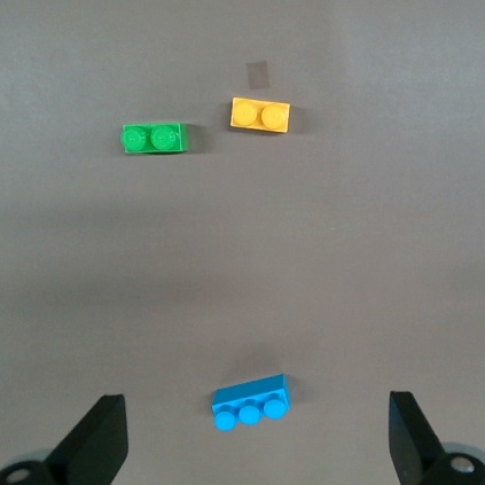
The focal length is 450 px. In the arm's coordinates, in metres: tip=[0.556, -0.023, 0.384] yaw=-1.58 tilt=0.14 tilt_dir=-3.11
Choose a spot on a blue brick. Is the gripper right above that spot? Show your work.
Blue brick: pixel (251, 404)
Going straight down, the gripper lands at: (277, 213)
Error right in the picture ≈ -0.038 m
Error up in the picture ≈ -0.234 m
Picture right, in the arm's axes = (cos(yaw), sin(yaw)) = (cos(-1.58), sin(-1.58)) = (-0.009, -1.000)
Picture up, in the arm's axes = (-sin(yaw), cos(yaw)) = (1.000, -0.009)
Move = error right × picture right + error up × picture up = -0.038 × (-0.009, -1.000) + (-0.234) × (1.000, -0.009) = (-0.234, 0.040) m
Target = tip + move = (0.556, -0.023) + (-0.234, 0.040) = (0.322, 0.017) m
Length of the move = √((-0.234)² + 0.040²) = 0.237 m
Lined up (within 0.02 m)? 0.237 ≥ 0.02, so no
